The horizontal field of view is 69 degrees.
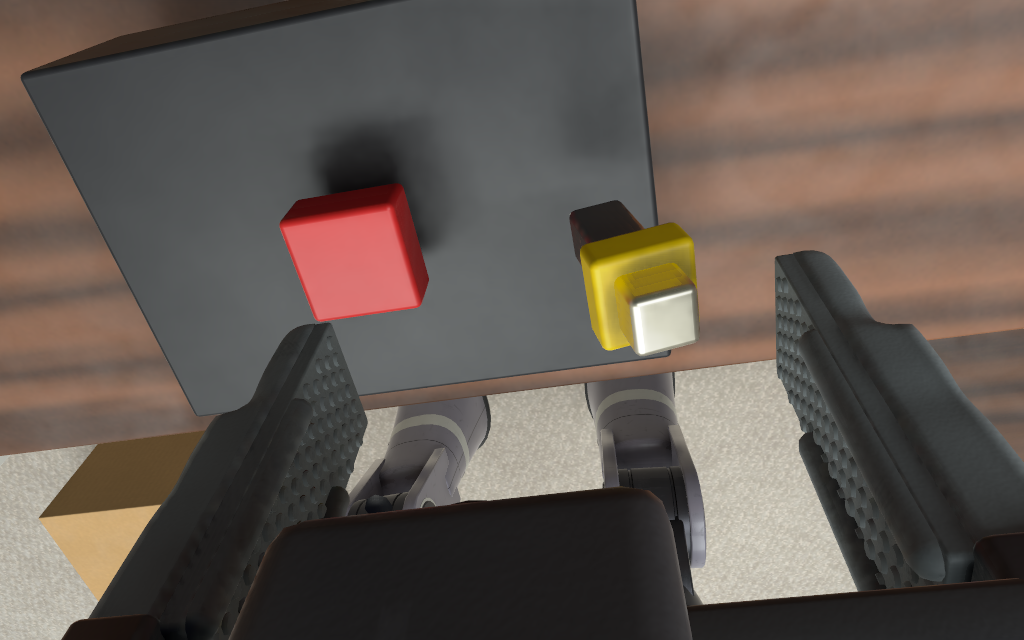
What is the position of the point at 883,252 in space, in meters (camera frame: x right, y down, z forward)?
(0.160, -0.029, 0.317)

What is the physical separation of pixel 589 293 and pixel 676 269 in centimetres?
2.1

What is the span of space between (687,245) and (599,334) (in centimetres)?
2.8

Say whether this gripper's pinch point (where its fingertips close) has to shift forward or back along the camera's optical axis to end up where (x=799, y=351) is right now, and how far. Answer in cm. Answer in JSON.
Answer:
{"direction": "back", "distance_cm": 3.5}

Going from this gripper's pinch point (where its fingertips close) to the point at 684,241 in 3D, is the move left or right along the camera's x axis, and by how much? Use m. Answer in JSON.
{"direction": "right", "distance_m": 0.029}

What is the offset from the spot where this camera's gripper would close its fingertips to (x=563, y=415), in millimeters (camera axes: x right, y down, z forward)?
(82, 164, 1152)

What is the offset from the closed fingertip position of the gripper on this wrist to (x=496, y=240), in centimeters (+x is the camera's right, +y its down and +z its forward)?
(-1.4, -3.1, 7.8)

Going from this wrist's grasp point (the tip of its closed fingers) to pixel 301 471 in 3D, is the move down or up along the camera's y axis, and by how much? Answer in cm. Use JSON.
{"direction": "down", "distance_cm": 2.2}

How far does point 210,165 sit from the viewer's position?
0.228 m

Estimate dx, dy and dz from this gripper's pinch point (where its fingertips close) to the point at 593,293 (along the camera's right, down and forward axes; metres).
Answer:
(0.009, -0.011, 0.007)

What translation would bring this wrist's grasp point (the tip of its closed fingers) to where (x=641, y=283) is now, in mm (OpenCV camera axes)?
(19, -13, 0)

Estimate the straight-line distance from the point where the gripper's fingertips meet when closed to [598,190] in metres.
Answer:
0.083

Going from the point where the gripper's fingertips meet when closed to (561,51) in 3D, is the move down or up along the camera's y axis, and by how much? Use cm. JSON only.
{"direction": "up", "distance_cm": 8.0}

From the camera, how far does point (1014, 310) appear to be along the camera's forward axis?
0.329 metres

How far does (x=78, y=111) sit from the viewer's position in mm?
221

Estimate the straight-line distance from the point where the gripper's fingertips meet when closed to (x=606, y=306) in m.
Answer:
0.017

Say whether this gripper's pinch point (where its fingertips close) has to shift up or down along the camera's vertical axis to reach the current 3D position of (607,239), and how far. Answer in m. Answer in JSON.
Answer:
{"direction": "up", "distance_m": 0.024}

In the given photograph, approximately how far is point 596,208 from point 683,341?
0.173ft

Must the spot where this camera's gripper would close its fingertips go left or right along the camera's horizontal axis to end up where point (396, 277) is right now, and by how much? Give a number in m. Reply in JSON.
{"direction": "left", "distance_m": 0.042}

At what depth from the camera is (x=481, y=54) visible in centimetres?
20.6
